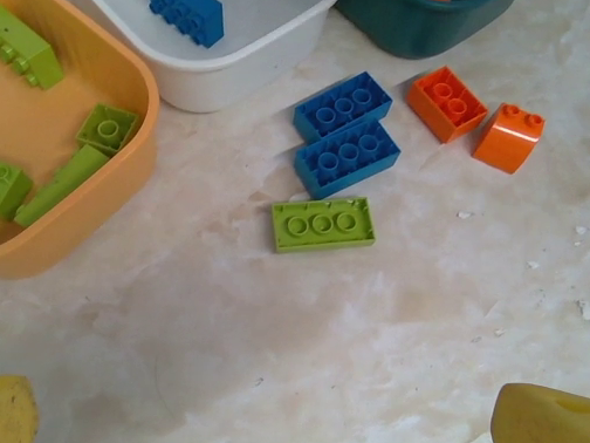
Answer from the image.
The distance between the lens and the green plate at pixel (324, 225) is 0.300 meters.
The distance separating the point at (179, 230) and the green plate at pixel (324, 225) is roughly 0.095 meters.
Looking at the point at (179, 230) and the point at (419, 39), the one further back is the point at (419, 39).
